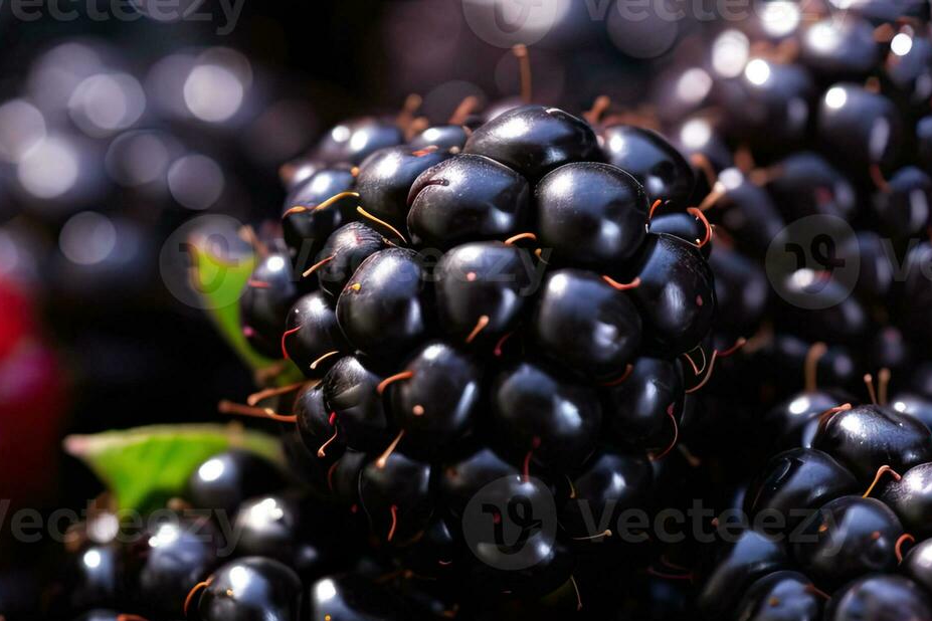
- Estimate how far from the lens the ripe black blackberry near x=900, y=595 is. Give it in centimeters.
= 7.8
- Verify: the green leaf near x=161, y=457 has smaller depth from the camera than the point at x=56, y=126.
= Yes
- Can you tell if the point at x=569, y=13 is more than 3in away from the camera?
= Yes
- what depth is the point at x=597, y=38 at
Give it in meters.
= 0.141
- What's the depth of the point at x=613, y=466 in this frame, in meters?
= 0.085
